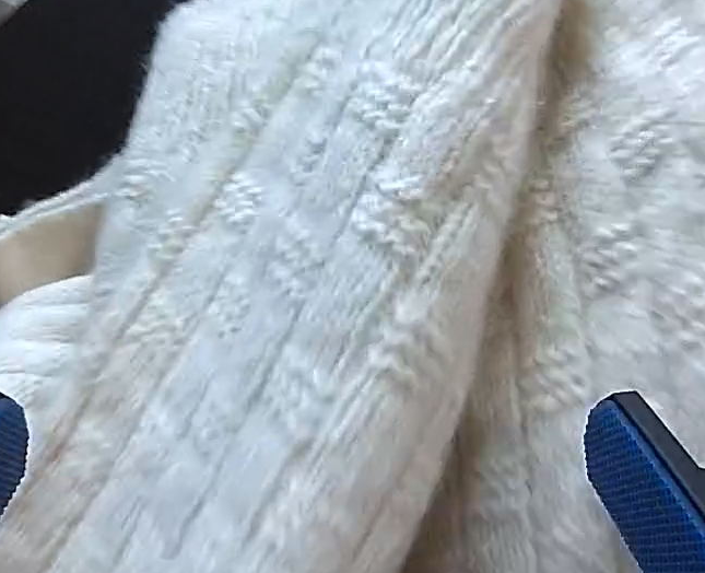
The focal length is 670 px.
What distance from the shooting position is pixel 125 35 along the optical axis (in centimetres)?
30.8

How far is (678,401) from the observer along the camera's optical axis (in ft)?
0.388

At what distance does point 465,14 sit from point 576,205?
0.153ft

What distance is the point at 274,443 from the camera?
124mm

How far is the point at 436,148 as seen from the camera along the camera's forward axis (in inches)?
4.93

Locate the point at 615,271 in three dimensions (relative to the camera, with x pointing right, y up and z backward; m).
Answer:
(0.054, 0.002, -0.130)

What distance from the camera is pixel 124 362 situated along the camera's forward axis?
15.4 centimetres

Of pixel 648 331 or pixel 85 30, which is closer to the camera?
pixel 648 331

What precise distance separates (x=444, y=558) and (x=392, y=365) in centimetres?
5.2

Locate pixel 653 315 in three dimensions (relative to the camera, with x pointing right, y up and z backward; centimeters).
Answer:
(6.0, -0.7, -12.4)

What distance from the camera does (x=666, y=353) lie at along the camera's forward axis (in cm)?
12.1

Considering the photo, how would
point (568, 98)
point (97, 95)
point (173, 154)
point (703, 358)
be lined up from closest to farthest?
1. point (703, 358)
2. point (568, 98)
3. point (173, 154)
4. point (97, 95)

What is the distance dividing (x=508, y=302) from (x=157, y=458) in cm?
8.2

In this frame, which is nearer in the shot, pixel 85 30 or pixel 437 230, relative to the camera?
pixel 437 230

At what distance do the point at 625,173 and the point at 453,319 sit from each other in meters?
0.050

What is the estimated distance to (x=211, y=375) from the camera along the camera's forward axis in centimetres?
13.8

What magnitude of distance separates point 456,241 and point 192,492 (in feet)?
0.236

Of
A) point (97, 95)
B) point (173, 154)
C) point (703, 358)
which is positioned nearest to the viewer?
point (703, 358)

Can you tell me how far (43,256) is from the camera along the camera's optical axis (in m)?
0.239

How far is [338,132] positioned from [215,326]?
49 millimetres

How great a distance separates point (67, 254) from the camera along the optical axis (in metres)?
0.240

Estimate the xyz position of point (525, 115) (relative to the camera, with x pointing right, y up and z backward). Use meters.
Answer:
(0.035, 0.033, -0.129)

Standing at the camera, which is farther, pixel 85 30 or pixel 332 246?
pixel 85 30
